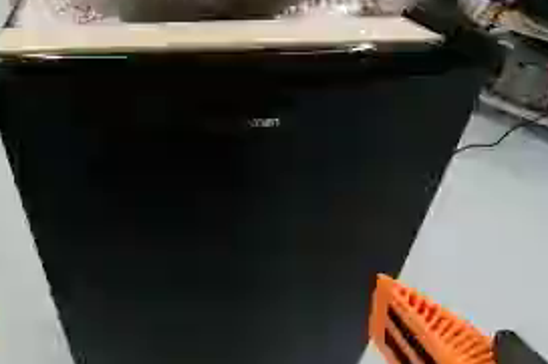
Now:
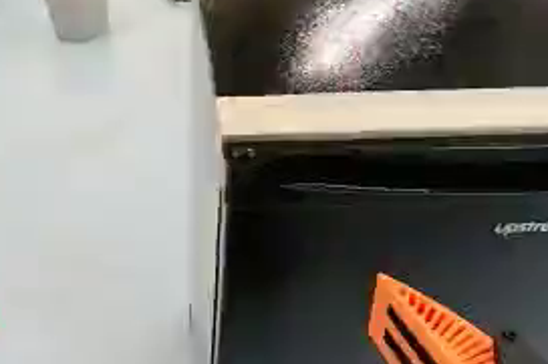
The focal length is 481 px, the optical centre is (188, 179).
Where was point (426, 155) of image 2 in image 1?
[143, 65]
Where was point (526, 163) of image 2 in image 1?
[224, 71]
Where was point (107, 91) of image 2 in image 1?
hidden
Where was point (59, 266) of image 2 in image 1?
out of view
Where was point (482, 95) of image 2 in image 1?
[211, 25]
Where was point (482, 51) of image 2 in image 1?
out of view
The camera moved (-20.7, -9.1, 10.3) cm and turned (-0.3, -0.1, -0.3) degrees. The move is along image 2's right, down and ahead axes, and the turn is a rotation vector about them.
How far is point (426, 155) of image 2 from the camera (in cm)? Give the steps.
In image 1: (143, 65)
Lens distortion: small
Without the rotation = (143, 65) rotated by (0.3, 0.1, 0.3) degrees = (144, 62)
Shift in x = 144 - 426 = -282 px
Pixels from centre = 144 - 188 = -44 px
Depth = (focal length × move right - pixels from centre × move ahead) / shift = (481 × (-20.7) - (-44) × 10.3) / (-282) = (-9956.7 - (-453.2)) / (-282) = -9503.5 / (-282) = 33.7 cm
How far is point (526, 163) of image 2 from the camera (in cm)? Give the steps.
In image 1: (224, 71)
Lens distortion: small
Without the rotation = (224, 71) rotated by (0.3, 0.1, 0.3) degrees = (225, 69)
Shift in x = 225 - 526 = -301 px
Pixels from centre = 225 - 188 = 37 px
Depth = (focal length × move right - pixels from centre × move ahead) / shift = (481 × (-20.7) - 37 × 10.3) / (-301) = (-9956.7 - 381.1) / (-301) = -10337.8 / (-301) = 34.3 cm
